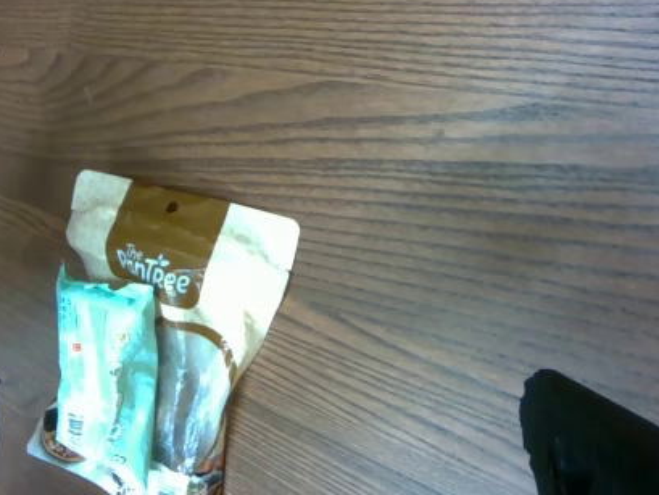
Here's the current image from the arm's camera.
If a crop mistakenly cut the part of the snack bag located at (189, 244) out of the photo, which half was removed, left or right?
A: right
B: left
B: left
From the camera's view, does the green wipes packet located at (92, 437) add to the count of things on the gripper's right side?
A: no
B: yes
A: no
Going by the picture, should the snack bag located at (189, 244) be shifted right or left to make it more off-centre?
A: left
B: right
A: left
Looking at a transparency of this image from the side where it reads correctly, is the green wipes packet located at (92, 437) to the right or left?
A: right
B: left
B: left
